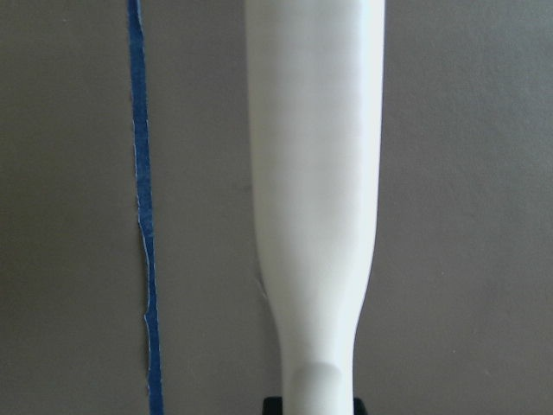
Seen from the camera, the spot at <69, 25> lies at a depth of 25cm.
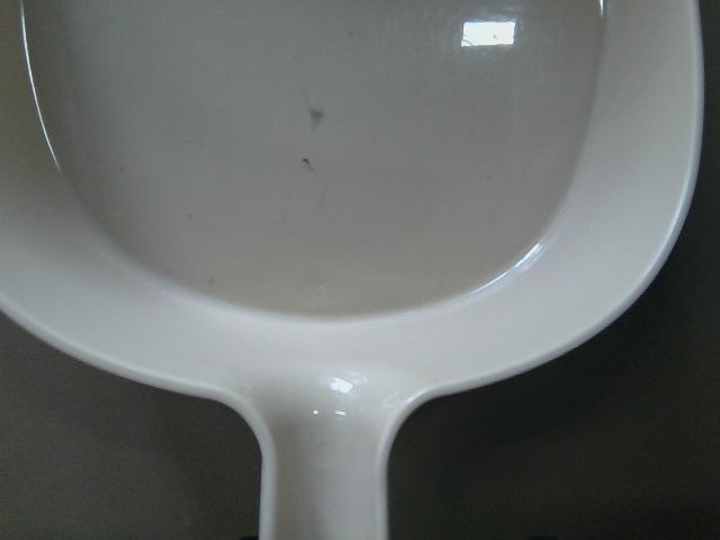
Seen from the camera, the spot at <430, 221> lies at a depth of 19cm.
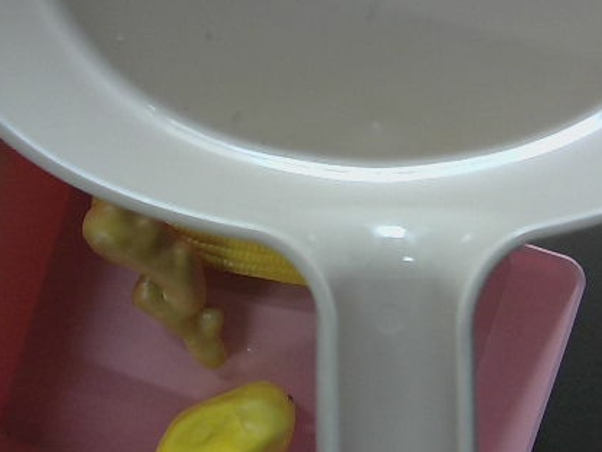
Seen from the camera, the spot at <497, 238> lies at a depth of 13cm.
